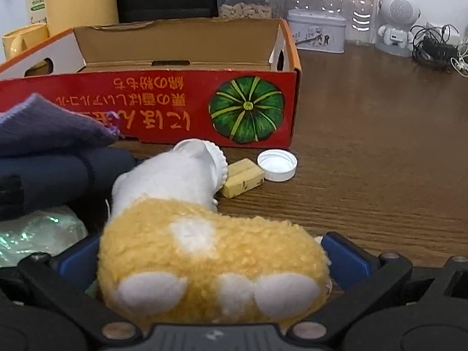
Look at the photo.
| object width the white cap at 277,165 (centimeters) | 2.9 |
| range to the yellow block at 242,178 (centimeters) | 22.1 |
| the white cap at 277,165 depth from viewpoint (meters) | 0.234 |
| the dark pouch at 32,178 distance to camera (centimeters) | 12.4 |
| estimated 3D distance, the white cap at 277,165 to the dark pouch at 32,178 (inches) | 6.5 |
